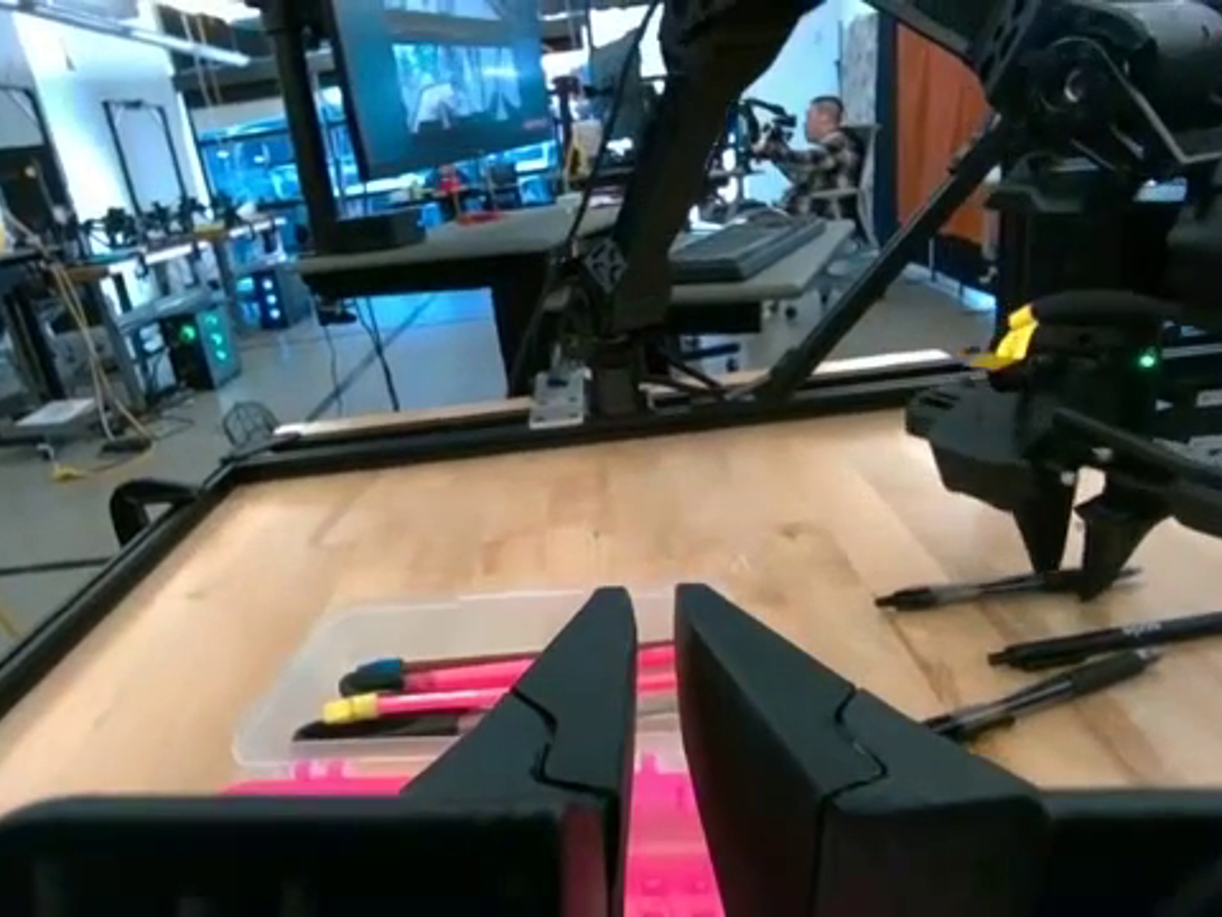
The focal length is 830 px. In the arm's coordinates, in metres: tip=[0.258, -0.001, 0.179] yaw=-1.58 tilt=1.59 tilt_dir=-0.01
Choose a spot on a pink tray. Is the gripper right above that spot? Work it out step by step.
Pink tray: at (668, 864)
Going straight down, the gripper lands: below the image
Offset right in the image ≈ 0.003 m
Offset up in the image ≈ 0.140 m
Image right, in the arm's axes = (cos(yaw), sin(yaw)) = (cos(-1.58), sin(-1.58)) = (-0.009, -1.000)
Image up, in the arm's axes = (-sin(yaw), cos(yaw)) = (1.000, -0.009)
Move = offset right * image right + offset up * image up = 0.003 * (-0.009, -1.000) + 0.140 * (1.000, -0.009) = (0.140, -0.004) m
New position = tip + move = (0.258, -0.001) + (0.140, -0.004) = (0.398, -0.005) m
Distance to move = sqrt(0.140^2 + (-0.004)^2) = 0.140 m
Lined up (within 0.02 m)? 0.140 >= 0.02, so no
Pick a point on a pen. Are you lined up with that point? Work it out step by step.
Pen: at (1062, 650)
Going straight down, the gripper lands: below the image
Offset right in the image ≈ 0.200 m
Offset up in the image ≈ 0.239 m
Image right, in the arm's axes = (cos(yaw), sin(yaw)) = (cos(-1.58), sin(-1.58)) = (-0.009, -1.000)
Image up, in the arm's axes = (-sin(yaw), cos(yaw)) = (1.000, -0.009)
Move = offset right * image right + offset up * image up = 0.200 * (-0.009, -1.000) + 0.239 * (1.000, -0.009) = (0.237, -0.202) m
New position = tip + move = (0.258, -0.001) + (0.237, -0.202) = (0.495, -0.203) m
Distance to move = sqrt(0.237^2 + (-0.202)^2) = 0.311 m
Lined up (within 0.02 m)? 0.311 >= 0.02, so no
